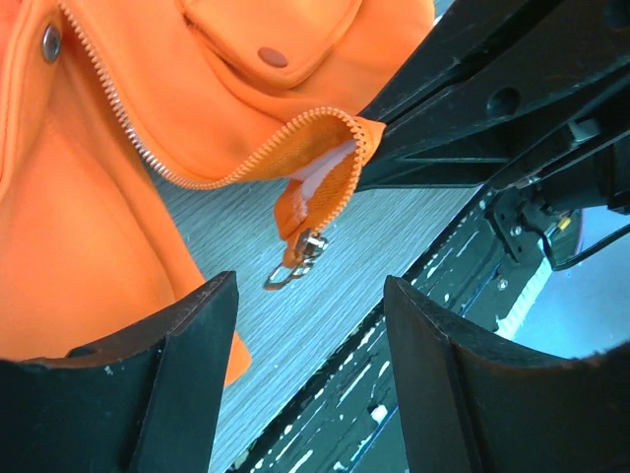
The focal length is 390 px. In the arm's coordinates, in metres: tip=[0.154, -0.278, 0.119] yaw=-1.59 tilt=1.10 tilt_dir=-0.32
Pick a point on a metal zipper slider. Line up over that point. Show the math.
Metal zipper slider: at (311, 244)
Spot straight below the gripper: (224, 284)
Offset right in the picture ≈ -0.007 m, after correcting for the viewing angle (in raw pixels, the point is right of the landing spot)
Offset up in the picture ≈ 0.012 m
Picture right, in the arm's axes = (cos(yaw), sin(yaw)) = (cos(-1.59), sin(-1.59)) = (-0.019, -1.000)
Picture up, in the arm's axes = (-sin(yaw), cos(yaw)) = (1.000, -0.019)
Move = offset right × picture right + offset up × picture up = -0.007 × (-0.019, -1.000) + 0.012 × (1.000, -0.019) = (0.012, 0.007) m
New position = tip + move = (0.154, -0.278) + (0.012, 0.007) = (0.166, -0.271) m
Distance to move = √(0.012² + 0.007²) = 0.014 m
Lined up before the move (within 0.02 m)? 0.014 < 0.02, so yes
